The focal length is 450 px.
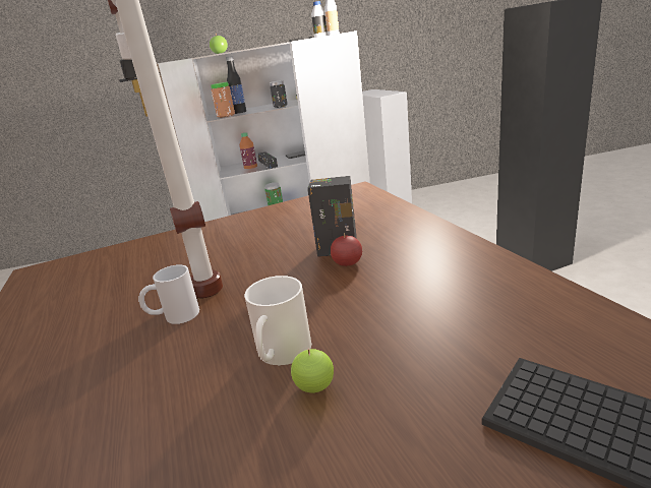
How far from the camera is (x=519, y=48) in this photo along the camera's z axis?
1.993 m

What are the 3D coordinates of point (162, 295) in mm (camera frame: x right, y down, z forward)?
(-306, 96, 815)

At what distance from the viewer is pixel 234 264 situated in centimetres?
104.3

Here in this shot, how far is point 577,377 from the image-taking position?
590mm

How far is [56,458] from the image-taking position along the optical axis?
1.875ft

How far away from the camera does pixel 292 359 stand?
694 mm

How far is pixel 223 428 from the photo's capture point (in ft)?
1.934

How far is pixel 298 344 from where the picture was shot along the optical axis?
0.692 metres

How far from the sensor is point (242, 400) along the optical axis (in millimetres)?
634

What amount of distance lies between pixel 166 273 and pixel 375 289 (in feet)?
1.338

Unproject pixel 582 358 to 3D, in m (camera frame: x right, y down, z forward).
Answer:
(0.350, 0.158, 0.641)

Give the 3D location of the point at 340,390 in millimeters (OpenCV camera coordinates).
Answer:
(19, 207, 631)

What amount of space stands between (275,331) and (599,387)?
1.385 ft

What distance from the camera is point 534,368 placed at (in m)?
0.608

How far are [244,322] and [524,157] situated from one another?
69.88 inches

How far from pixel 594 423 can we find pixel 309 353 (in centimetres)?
34.1

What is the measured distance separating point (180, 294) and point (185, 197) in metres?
0.186

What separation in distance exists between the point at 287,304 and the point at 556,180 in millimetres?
1890
